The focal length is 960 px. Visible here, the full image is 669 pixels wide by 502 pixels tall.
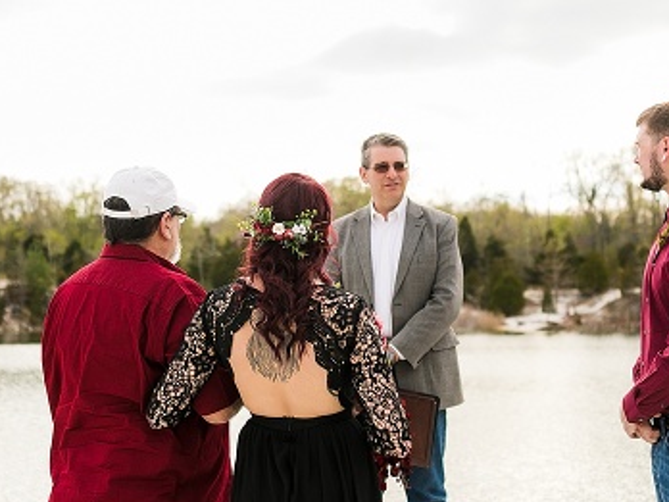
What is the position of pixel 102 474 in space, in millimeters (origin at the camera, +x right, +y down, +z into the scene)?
(-596, 572, 2525)

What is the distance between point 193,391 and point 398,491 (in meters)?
7.10

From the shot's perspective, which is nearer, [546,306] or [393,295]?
[393,295]

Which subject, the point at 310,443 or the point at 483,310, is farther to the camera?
the point at 483,310

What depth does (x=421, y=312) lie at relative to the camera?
3670mm

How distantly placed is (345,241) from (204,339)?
1.52m

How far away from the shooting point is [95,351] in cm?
251

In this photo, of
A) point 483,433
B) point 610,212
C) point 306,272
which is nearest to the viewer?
point 306,272

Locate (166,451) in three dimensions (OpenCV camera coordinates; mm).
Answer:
(-440, 522, 2563)

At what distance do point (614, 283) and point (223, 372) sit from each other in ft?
120

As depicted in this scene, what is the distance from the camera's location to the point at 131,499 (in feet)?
8.27

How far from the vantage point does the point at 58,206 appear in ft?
187

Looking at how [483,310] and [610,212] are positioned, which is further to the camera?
[610,212]

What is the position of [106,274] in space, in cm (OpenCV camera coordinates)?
(-60, 6, 255)

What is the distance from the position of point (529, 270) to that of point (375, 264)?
38.8m

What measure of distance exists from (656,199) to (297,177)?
4940 cm

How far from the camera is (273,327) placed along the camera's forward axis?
2.38 metres

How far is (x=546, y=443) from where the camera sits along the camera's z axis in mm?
12237

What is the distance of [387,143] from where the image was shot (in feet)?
12.4

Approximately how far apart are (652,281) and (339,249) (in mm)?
1485

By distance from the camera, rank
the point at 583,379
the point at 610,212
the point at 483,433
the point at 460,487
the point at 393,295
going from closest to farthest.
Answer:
1. the point at 393,295
2. the point at 460,487
3. the point at 483,433
4. the point at 583,379
5. the point at 610,212

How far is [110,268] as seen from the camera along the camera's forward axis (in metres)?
2.56

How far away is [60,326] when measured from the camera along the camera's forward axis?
102 inches
